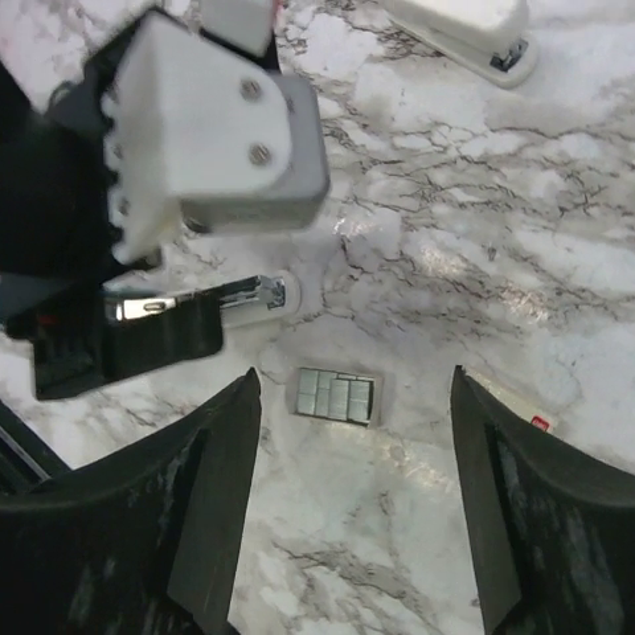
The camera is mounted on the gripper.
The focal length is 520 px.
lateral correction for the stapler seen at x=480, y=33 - Right
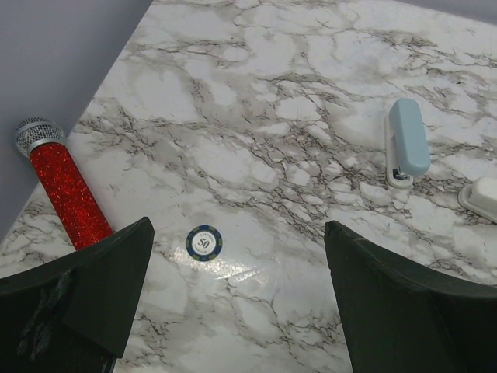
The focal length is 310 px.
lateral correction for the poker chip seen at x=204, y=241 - Left
